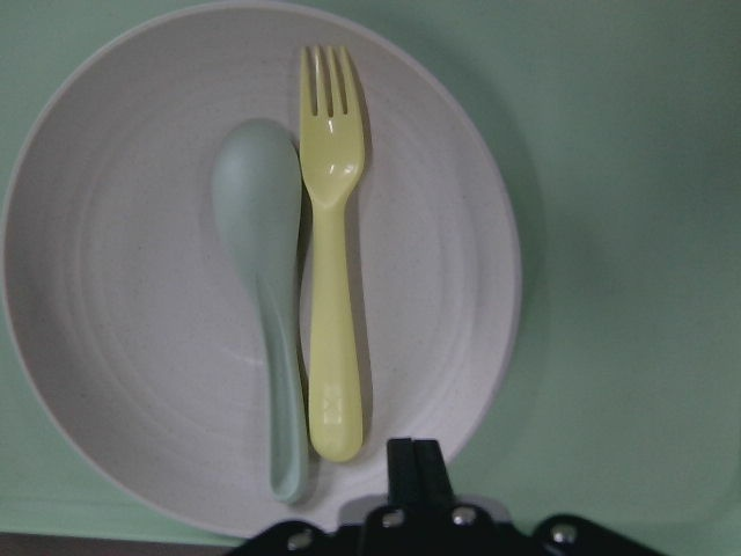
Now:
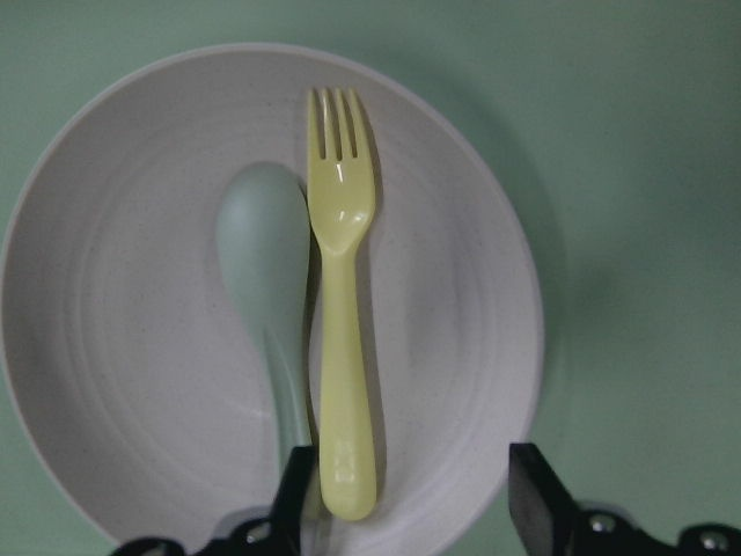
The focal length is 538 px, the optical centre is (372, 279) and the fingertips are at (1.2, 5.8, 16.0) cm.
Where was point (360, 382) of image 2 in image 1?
[348, 329]
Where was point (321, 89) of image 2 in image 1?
[313, 47]
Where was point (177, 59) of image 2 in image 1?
[176, 15]
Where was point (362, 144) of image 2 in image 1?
[353, 100]
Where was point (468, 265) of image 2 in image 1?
[452, 219]
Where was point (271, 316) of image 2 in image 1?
[264, 265]
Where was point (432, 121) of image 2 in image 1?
[418, 76]
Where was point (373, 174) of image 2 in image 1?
[362, 130]
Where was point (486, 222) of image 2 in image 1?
[470, 176]
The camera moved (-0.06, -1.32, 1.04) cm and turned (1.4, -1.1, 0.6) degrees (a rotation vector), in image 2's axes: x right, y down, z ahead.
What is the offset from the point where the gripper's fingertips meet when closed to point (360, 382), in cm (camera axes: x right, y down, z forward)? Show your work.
In image 1: (348, 329)
Lens distortion: small
Without the rotation = (348, 329) rotated by (-1.4, 1.1, -0.6) degrees = (359, 342)
Disparity in y = 342 - 382 = -40 px
Pixels from centre = 342 - 279 = 63 px
Depth = (focal length * move down - pixels from centre * move ahead) / disparity = (538 * (-1.32) - 63 * 1.04) / (-40) = (-710.16 - 65.52) / (-40) = -775.68 / (-40) = 19.4 cm
Right of the camera = (x - centre x) * depth / focal length = (360 - 372) * 19.4 / 538 = -0.4 cm
Down from the camera = (y - centre y) * depth / focal length = (382 - 279) * 19.4 / 538 = 3.7 cm
From the fingertips = (right, down, depth) - fingertips = (-0.4, 3.7, 19.4) - (1.2, 5.8, 16.0) = (-1.6, -2.1, 3.4) cm
Between the fingers? no
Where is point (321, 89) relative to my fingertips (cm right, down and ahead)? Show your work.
In image 1: (313, 47)
Lens distortion: small
Without the rotation = (313, 47) rotated by (-1.4, 1.1, -0.6) degrees = (322, 63)
Disparity in y = 63 - 89 = -26 px
Pixels from centre = 63 - 279 = -216 px
Depth = (focal length * move down - pixels from centre * move ahead) / disparity = (538 * (-1.32) - (-216) * 1.04) / (-26) = (-710.16 - (-224.64)) / (-26) = -485.52 / (-26) = 18.7 cm
Right of the camera = (x - centre x) * depth / focal length = (321 - 372) * 18.7 / 538 = -1.8 cm
Down from the camera = (y - centre y) * depth / focal length = (89 - 279) * 18.7 / 538 = -6.6 cm
From the fingertips = (right, down, depth) - fingertips = (-1.8, -6.6, 18.7) - (1.2, 5.8, 16.0) = (-3.0, -12.4, 2.7) cm
Between the fingers? no
